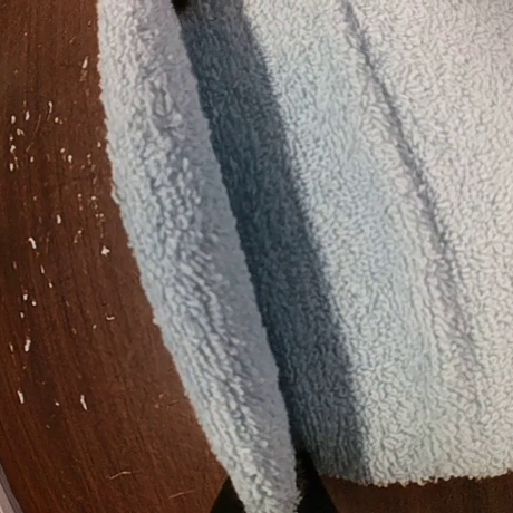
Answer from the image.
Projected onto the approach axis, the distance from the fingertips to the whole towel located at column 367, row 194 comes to 0.4 in.
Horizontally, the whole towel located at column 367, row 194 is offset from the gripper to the right.
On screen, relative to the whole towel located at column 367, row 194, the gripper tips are lower.
